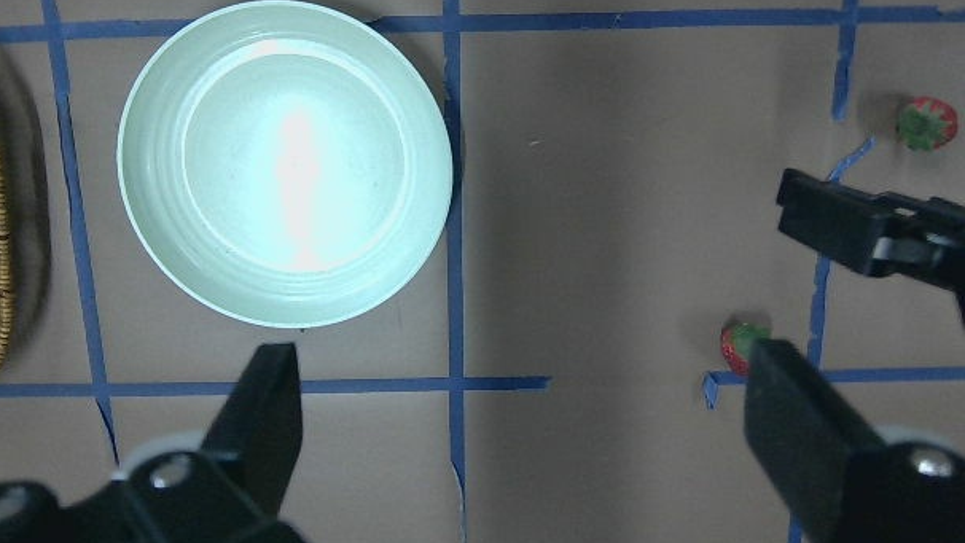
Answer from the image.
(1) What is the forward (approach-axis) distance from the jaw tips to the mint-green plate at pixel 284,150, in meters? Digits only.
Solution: 0.299
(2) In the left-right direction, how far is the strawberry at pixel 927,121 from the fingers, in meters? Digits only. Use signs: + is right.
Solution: +0.251
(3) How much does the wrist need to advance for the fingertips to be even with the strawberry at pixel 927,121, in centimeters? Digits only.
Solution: 29.0
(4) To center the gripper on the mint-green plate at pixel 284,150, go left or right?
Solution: left
